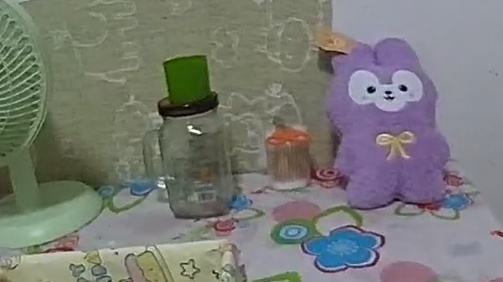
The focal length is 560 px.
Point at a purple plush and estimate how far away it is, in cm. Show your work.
Position in the image: (392, 154)
Endpoints: (340, 131), (434, 116)
Size in pixels = sqrt((434 - 340)^2 + (131 - 116)^2) = 95 px
Real size: about 11.7 cm
Distance = focal length * real size / size in pixels = 560 * 11.7 / 95 = 69.0 cm
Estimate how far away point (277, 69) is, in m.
0.744
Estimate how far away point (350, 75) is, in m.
0.681
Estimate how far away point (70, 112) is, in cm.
75.8
